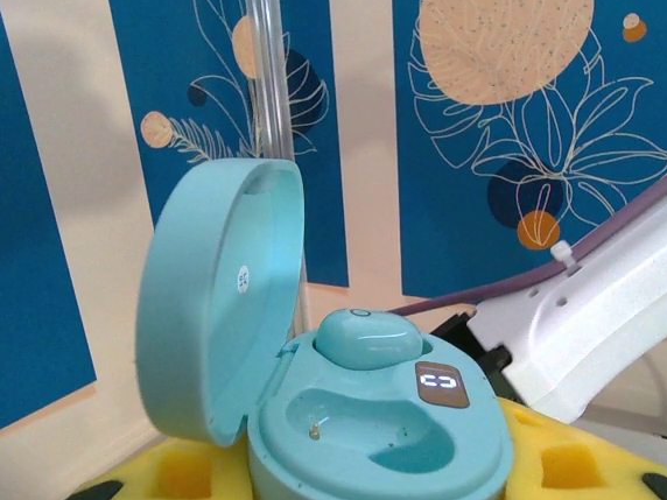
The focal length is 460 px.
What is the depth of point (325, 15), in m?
0.749
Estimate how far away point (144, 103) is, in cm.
62.0
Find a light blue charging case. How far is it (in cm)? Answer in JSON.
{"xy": [379, 438], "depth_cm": 7.0}
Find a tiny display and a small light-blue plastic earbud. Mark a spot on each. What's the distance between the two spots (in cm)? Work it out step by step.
Tiny display: pixel (439, 380), depth ≈ 8.0 cm
Small light-blue plastic earbud: pixel (358, 339), depth ≈ 8.5 cm
Offset across the image ≈ 1.6 cm
Depth offset = 8.5 - 8.0 = 0.5 cm
Total distance = sqrt(offset across the image^2 + depth offset^2) = sqrt(1.6^2 + 0.5^2) = 1.7 cm
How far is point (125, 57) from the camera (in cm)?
58.9
